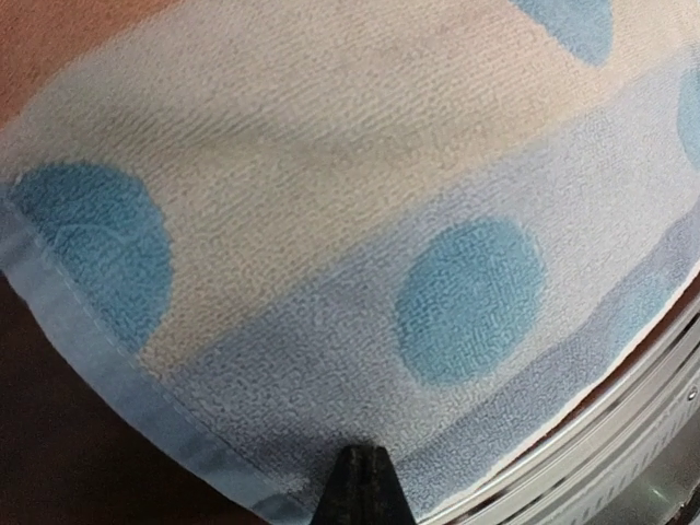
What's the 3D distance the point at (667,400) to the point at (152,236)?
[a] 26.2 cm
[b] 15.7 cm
[a] 26.2 cm
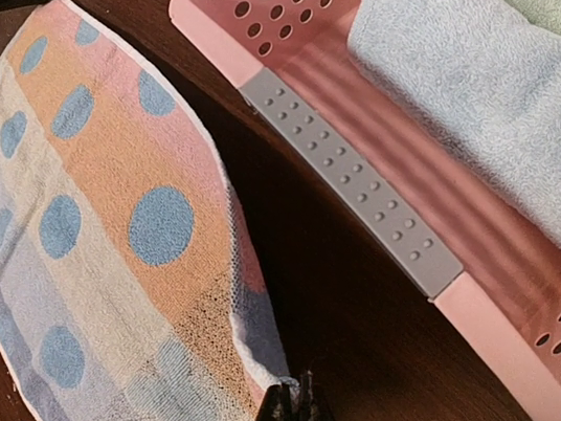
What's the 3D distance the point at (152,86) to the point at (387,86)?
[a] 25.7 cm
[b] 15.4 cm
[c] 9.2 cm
[b] 15.4 cm
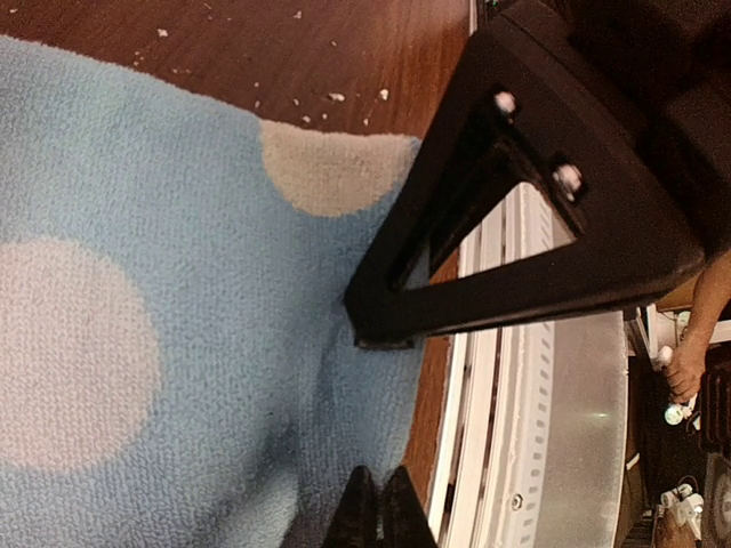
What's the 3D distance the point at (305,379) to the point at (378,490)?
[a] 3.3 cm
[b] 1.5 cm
[a] 3.3 cm
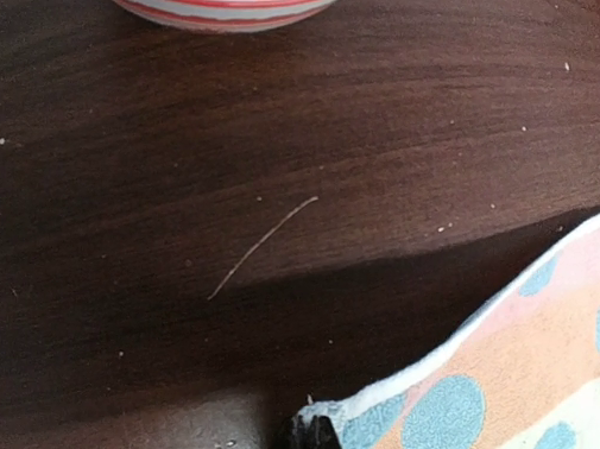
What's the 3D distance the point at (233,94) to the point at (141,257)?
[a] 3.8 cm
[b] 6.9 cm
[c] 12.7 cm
[b] 6.9 cm
